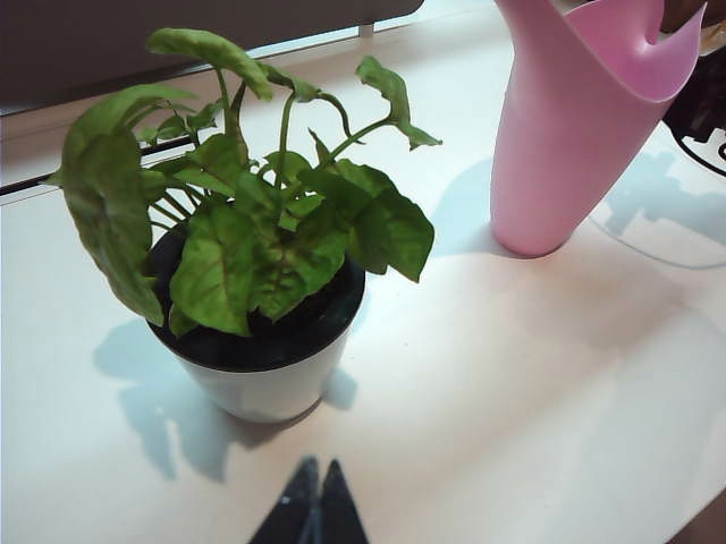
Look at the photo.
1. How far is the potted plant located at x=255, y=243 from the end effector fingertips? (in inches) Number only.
5.9
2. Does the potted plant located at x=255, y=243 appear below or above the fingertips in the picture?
above
